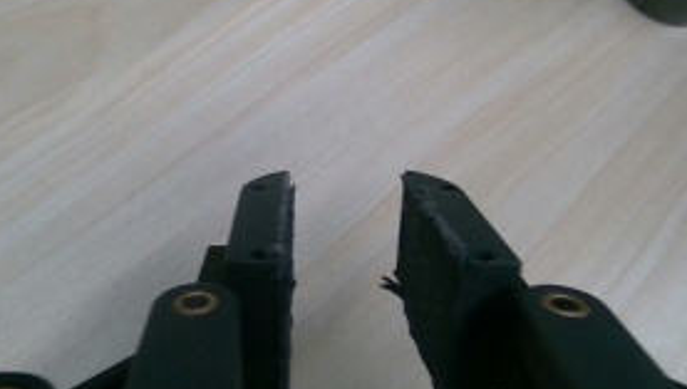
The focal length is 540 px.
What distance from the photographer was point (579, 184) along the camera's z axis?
0.171 meters

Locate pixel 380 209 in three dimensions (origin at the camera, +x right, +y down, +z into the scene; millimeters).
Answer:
(10, 4, 155)

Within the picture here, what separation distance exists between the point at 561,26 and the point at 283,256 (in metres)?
0.166

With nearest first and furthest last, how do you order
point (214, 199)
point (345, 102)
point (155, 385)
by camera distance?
point (155, 385)
point (214, 199)
point (345, 102)

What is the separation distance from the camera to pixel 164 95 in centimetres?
15.8

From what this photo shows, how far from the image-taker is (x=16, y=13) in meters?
0.161

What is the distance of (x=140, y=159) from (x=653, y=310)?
14.9cm

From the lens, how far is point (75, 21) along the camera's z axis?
163 mm

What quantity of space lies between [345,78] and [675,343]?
0.393 feet

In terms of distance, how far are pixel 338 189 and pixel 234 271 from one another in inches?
3.27

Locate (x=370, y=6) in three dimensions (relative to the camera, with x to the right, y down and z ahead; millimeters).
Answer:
(9, -66, 188)

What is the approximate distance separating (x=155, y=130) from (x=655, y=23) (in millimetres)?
185

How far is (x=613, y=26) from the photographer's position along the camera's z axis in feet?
0.669

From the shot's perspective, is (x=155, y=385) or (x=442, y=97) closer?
(x=155, y=385)

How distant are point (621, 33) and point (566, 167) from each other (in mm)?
67

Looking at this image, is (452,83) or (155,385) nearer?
(155,385)

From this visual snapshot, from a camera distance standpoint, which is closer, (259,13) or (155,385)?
(155,385)

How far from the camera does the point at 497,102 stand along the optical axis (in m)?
0.179

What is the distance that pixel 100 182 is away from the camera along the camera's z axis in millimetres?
142

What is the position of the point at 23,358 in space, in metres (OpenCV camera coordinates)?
(-0.075, 0.039, 0.121)

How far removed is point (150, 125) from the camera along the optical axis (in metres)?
0.152

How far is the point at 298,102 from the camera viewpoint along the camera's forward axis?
0.165m

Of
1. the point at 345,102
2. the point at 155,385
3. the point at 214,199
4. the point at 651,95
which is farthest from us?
the point at 651,95
